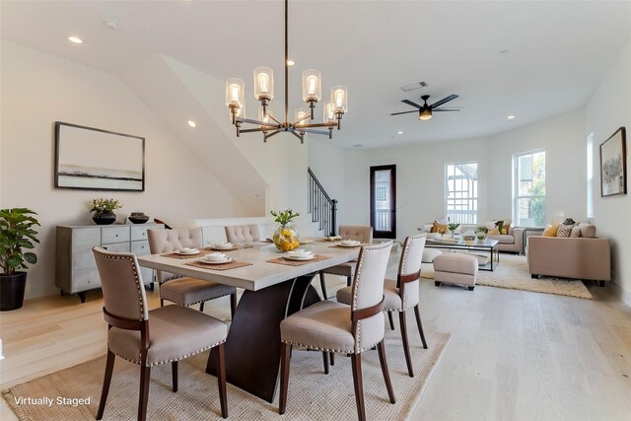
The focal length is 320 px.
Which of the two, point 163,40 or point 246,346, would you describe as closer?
point 246,346

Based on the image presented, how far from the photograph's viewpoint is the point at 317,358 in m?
2.37

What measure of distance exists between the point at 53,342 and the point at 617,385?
407 cm

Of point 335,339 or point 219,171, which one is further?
point 219,171

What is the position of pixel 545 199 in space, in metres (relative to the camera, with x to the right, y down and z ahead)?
(4.98, -0.23, 6.86)

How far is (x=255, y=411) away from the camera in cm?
175

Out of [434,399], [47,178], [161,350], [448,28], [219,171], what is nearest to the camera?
[161,350]

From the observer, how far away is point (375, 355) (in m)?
2.38

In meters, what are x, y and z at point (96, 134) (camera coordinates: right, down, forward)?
(-2.94, -1.02, 4.25)

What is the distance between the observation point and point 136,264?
1508 millimetres

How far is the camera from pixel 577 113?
613 cm

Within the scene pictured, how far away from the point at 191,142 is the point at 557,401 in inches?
207

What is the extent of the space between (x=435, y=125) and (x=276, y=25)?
16.2ft

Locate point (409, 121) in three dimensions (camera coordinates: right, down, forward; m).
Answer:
(1.99, -1.87, 6.70)

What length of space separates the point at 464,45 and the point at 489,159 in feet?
18.1

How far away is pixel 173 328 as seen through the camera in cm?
168

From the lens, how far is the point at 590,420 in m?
1.65

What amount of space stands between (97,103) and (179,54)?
57.4 inches

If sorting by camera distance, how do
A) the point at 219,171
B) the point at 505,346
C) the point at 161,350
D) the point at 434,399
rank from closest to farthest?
the point at 161,350
the point at 434,399
the point at 505,346
the point at 219,171

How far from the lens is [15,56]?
141 inches

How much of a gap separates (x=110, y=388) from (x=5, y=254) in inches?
98.0

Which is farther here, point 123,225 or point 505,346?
point 123,225

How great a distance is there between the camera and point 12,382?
79.0 inches
